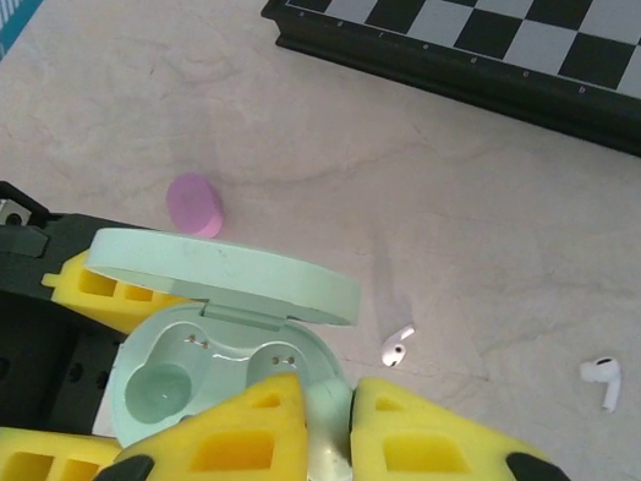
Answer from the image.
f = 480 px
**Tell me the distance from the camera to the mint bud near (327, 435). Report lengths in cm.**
8.2 centimeters

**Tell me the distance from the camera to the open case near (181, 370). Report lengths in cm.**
10.6 centimeters

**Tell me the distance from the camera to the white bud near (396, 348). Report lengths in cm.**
33.9 centimeters

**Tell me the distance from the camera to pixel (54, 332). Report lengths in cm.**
15.3 centimeters

